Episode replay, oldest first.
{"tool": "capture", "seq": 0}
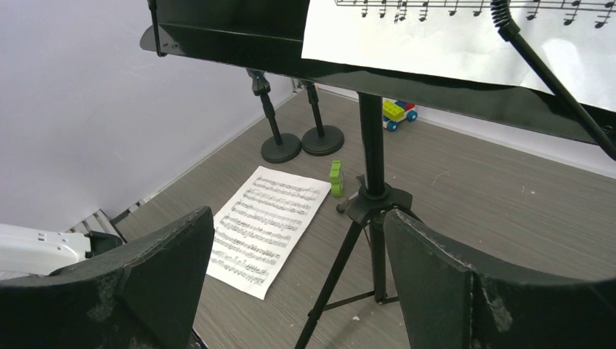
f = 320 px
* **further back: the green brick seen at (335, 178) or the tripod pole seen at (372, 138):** The green brick.
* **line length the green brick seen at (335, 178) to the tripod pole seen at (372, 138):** 374 mm.
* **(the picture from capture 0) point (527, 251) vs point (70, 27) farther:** Point (70, 27).
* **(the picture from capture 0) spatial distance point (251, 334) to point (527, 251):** 481 mm.
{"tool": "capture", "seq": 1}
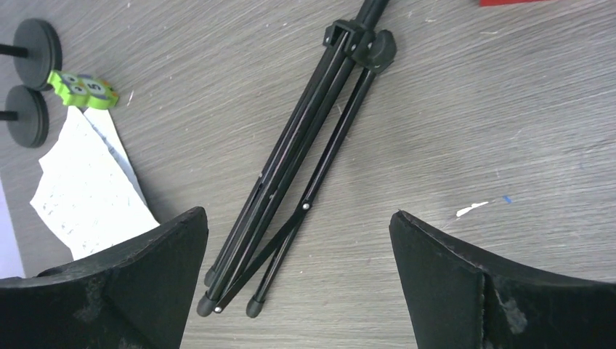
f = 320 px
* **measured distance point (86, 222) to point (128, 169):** 144 mm.
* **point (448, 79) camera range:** 267 mm.
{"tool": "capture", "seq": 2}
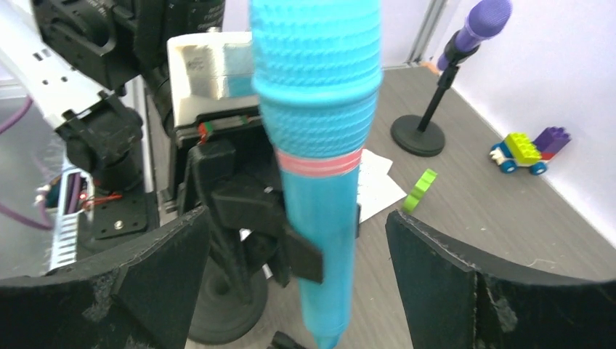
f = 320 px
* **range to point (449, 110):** 726 mm.
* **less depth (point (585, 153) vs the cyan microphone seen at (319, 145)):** The cyan microphone seen at (319, 145).
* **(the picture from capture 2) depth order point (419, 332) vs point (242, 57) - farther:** Point (242, 57).
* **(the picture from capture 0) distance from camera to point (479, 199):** 613 mm.
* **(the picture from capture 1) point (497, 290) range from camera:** 68 mm.
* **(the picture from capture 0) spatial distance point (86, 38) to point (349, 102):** 661 mm.
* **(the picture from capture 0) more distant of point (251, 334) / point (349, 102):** Point (349, 102).
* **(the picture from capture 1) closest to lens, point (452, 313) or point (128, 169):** Point (452, 313).
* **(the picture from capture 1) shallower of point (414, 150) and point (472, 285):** Point (472, 285).
